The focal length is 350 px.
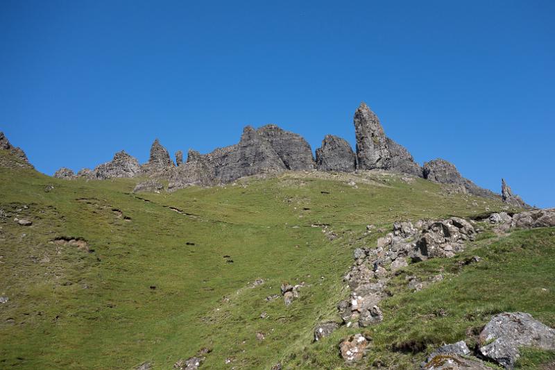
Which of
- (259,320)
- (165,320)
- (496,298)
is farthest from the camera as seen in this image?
(165,320)

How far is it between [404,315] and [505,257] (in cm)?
1170

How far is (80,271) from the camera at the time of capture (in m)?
65.9

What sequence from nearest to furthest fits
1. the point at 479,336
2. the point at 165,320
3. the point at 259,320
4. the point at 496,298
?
the point at 479,336 < the point at 496,298 < the point at 259,320 < the point at 165,320

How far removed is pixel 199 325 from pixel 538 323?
4539cm

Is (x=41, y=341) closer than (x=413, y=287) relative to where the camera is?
No

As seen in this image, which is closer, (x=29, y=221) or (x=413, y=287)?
(x=413, y=287)

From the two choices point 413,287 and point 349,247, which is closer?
point 413,287

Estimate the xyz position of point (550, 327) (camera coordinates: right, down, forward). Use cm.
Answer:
(1405, 732, 1825)

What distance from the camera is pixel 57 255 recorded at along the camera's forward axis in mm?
68125

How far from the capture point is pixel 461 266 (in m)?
30.4

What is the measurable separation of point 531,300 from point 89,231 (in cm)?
8098

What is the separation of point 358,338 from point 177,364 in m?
27.4

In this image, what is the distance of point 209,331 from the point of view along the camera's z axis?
49.1 m

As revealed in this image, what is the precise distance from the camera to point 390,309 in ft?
87.0

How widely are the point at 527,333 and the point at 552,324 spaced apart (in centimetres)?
192

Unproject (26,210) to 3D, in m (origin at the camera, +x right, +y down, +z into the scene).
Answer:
(-54.60, 5.59, 77.19)

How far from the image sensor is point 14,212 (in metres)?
75.2

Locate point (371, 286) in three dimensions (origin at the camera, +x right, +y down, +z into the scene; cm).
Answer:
(864, 931, 3259)

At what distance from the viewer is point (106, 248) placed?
247 feet

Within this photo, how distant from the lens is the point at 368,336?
78.6 feet

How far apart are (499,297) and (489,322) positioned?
4.95 meters

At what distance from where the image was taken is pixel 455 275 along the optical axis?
28.5 m
